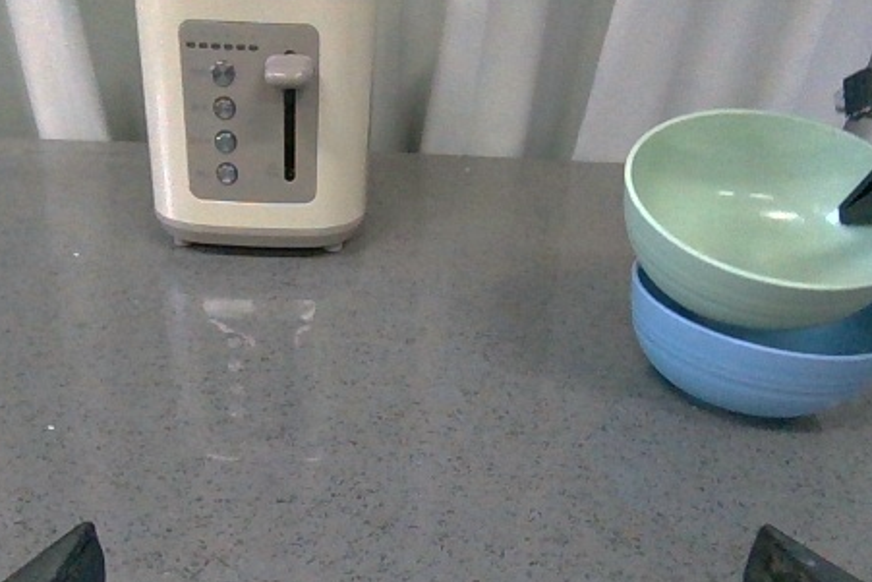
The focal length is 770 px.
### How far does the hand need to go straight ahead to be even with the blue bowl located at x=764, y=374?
22.8cm

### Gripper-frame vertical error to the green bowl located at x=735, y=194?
4.9cm down

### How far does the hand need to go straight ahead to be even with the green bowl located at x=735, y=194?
34.3cm

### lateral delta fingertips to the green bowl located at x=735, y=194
20.7cm to the right

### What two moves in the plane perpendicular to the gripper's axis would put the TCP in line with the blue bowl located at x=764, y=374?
18.2cm to the right, 9.8cm down

